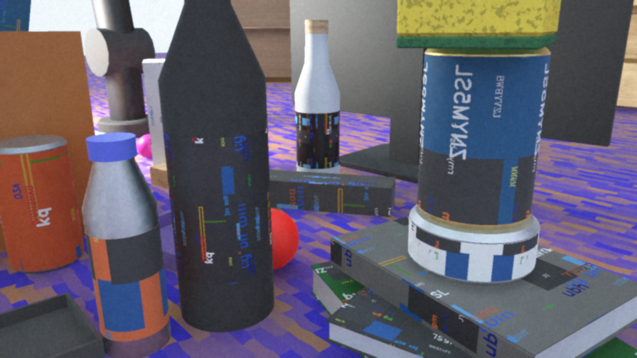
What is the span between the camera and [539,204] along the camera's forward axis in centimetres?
64.1

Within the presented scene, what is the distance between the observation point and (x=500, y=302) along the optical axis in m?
0.29

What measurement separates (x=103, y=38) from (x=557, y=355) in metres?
0.98

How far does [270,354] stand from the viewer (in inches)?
13.71

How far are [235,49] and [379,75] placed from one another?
530 mm

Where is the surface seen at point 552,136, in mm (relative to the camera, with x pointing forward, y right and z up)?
(661, 312, 58)

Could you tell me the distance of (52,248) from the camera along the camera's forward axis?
0.46 metres

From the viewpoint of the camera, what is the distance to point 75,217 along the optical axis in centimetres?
48.1

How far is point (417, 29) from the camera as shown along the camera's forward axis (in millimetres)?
261

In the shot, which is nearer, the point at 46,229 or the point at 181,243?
the point at 181,243

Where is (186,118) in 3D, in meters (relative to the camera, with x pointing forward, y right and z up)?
(0.329, -0.088, 0.040)

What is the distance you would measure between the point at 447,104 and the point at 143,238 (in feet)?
0.70

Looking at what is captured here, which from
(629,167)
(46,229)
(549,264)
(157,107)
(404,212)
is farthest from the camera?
(629,167)

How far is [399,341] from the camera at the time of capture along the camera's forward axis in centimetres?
29.3

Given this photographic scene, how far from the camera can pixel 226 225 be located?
35.1cm

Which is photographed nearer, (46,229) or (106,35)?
(46,229)

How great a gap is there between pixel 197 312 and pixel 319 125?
33.4 centimetres
